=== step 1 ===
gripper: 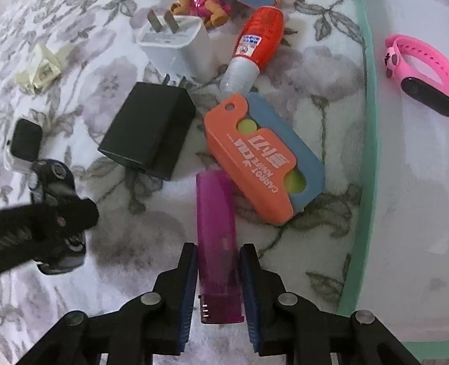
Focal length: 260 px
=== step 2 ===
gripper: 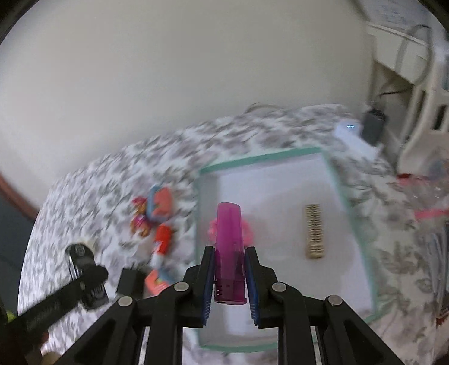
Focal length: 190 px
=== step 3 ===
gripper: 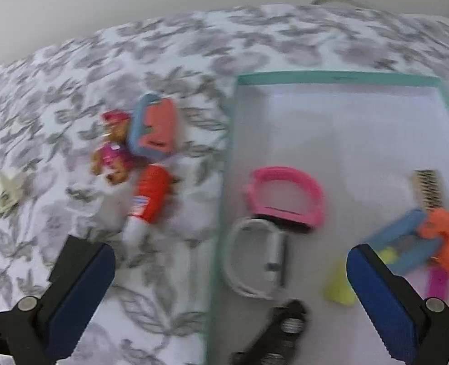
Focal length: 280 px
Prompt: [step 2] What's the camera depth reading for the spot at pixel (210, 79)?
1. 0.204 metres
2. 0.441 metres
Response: 2. 0.441 metres

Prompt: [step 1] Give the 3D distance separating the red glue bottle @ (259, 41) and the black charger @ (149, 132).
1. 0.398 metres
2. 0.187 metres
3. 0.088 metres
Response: 3. 0.088 metres

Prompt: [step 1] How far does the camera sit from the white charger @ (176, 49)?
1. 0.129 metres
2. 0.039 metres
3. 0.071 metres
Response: 1. 0.129 metres

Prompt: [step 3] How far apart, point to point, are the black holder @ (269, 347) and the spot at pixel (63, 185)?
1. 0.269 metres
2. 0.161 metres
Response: 1. 0.269 metres

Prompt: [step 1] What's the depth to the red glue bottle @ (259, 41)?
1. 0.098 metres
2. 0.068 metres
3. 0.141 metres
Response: 3. 0.141 metres

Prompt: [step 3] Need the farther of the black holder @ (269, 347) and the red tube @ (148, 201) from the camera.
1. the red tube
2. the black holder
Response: 1. the red tube

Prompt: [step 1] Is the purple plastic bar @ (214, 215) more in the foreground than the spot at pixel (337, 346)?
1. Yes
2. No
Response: 2. No

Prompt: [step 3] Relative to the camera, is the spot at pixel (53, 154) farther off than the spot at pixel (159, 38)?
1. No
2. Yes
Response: 1. No

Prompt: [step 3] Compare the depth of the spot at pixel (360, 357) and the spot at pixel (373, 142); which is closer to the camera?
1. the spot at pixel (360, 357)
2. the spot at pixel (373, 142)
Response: 1. the spot at pixel (360, 357)

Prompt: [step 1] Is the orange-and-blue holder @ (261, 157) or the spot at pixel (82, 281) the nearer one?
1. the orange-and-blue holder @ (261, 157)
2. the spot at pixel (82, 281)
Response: 1. the orange-and-blue holder @ (261, 157)

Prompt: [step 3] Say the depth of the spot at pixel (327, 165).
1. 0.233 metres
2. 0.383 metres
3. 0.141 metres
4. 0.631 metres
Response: 1. 0.233 metres

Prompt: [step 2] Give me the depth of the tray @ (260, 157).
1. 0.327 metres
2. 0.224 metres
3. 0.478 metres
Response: 1. 0.327 metres

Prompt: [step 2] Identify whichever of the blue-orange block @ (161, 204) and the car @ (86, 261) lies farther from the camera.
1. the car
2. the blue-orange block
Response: 2. the blue-orange block

